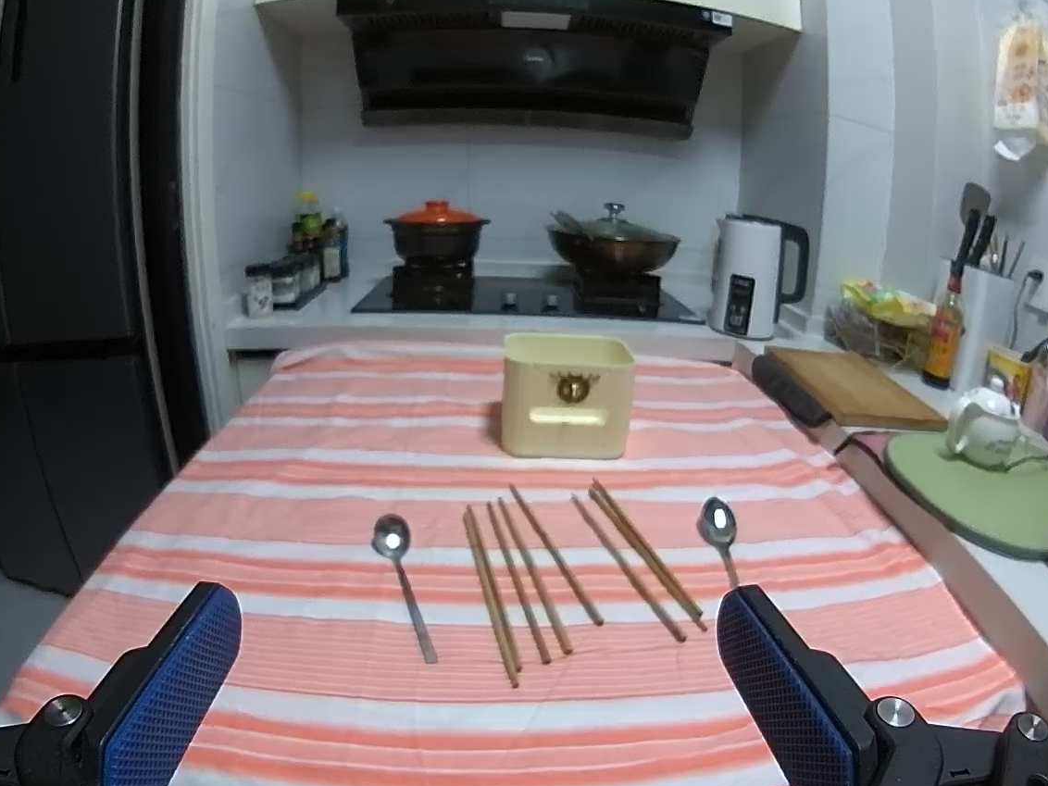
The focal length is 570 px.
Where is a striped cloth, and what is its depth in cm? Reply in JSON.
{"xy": [349, 771], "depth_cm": 30.5}
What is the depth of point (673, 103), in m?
1.249
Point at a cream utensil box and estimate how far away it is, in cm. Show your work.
Position in the image: (570, 387)
Opposite edges: (504, 394), (632, 398)
Size in the image = sqrt((632 - 504)^2 + (398 - 394)^2) = 128 px
True size: about 15.7 cm
Depth = focal length * true size / size in the image = 570 * 15.7 / 128 = 69.9 cm
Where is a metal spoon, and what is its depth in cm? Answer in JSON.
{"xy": [390, 533], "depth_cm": 52.6}
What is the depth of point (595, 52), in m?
1.166
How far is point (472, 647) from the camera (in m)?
0.418
